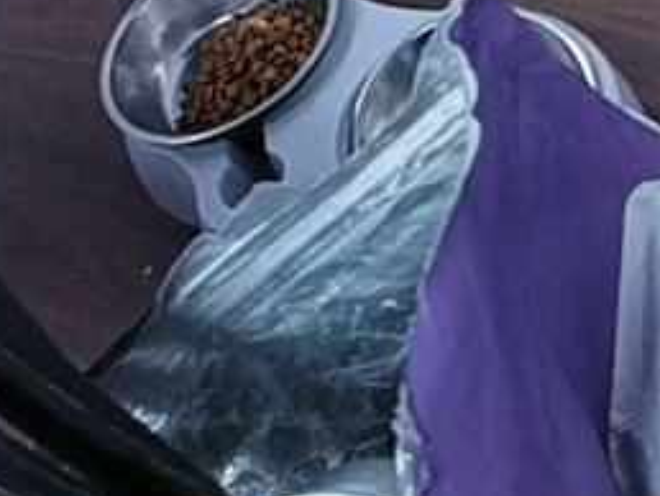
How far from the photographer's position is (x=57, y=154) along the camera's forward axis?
1.813 feet

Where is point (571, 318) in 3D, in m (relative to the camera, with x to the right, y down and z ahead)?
(0.032, 0.009, 0.111)

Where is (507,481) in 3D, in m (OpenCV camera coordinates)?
(0.018, 0.024, 0.086)

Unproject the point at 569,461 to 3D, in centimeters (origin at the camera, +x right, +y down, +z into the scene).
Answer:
(2.7, 2.5, 9.6)

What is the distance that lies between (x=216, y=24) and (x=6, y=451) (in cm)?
41.5

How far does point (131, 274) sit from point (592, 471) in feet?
1.31

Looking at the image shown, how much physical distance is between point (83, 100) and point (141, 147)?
0.15 meters

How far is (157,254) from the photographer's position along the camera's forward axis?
0.47 metres

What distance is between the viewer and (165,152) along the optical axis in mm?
432

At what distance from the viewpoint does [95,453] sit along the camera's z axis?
13.0 cm

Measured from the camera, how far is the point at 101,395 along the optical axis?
0.437ft

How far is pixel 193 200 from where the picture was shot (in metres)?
0.44

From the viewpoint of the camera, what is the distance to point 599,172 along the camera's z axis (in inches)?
4.95

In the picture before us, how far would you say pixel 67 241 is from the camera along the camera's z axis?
50.7 cm

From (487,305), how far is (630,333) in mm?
31

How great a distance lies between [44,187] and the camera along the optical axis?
0.54 metres

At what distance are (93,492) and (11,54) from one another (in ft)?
1.93
